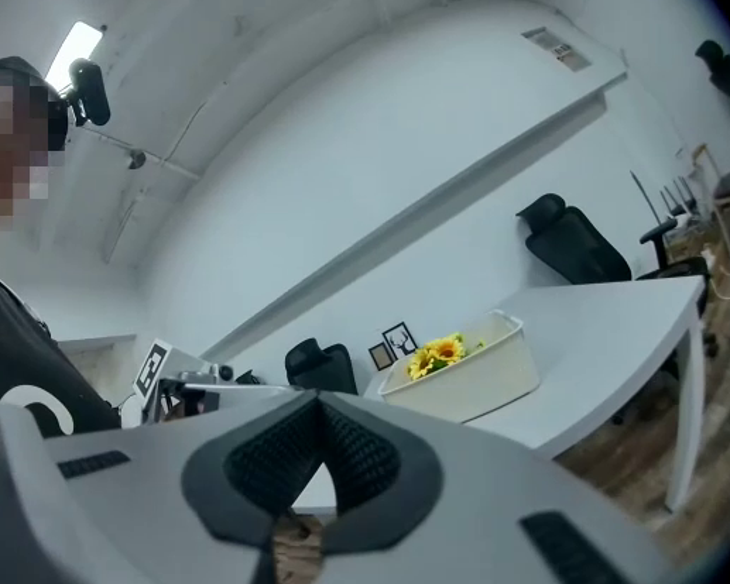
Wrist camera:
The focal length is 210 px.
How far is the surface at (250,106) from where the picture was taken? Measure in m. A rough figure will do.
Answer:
Around 1.26 m.
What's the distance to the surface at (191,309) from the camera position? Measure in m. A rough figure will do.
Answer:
About 1.49 m.
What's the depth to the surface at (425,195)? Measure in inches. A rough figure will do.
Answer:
43 in, roughly.
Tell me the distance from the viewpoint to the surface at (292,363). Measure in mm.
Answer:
That's 1239 mm.
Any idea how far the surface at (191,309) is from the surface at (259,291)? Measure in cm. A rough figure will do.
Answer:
They're about 83 cm apart.
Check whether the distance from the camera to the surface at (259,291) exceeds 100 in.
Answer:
No
